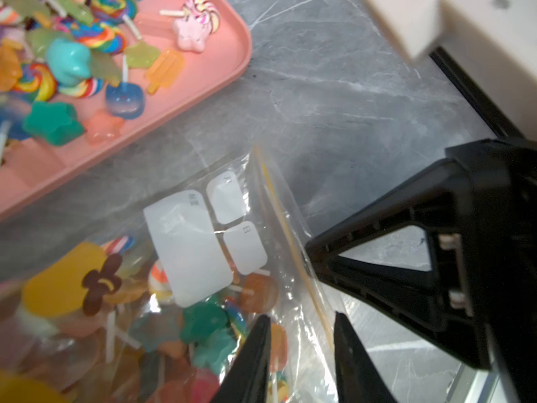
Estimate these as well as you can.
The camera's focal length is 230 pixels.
Query: Which is closer, the ziploc bag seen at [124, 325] or the pink tray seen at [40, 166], to the gripper fingertips?
Result: My pick is the ziploc bag.
Query: Is 4 centimeters more than the distance from the fingertips to the white label seen at [244, 246]?
Result: nope
